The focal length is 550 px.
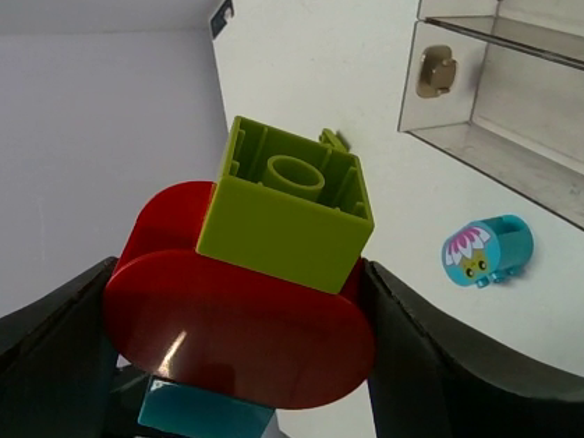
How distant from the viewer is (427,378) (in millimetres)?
89

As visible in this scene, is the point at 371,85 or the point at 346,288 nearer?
the point at 346,288

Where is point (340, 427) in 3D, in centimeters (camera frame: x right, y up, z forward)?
(6.3, -26.9, 71.0)

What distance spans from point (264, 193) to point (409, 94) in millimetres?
308

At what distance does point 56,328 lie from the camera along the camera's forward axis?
0.315ft

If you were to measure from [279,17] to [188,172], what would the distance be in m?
0.340

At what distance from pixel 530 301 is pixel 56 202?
70.0cm

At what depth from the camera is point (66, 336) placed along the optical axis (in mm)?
100

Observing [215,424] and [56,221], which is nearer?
[215,424]

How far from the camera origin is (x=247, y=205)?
0.104 m

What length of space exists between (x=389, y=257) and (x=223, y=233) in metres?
0.459

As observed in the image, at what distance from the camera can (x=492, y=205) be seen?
419 mm

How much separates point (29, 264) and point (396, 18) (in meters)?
0.643

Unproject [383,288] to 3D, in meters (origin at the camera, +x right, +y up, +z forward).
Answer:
(0.021, -0.015, 0.124)

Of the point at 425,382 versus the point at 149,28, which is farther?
the point at 149,28

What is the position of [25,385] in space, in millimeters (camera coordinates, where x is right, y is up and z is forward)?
(-42, -26, 83)

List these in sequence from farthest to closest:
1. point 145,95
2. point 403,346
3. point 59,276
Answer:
point 145,95 > point 59,276 > point 403,346

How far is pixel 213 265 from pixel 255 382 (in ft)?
0.119

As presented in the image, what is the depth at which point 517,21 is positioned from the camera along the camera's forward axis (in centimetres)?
37.1

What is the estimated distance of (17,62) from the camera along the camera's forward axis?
2.712 ft

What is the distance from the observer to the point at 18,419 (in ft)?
0.267

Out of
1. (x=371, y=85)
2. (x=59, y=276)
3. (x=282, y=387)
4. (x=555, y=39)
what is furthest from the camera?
(x=59, y=276)

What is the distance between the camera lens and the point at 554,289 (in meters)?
0.381
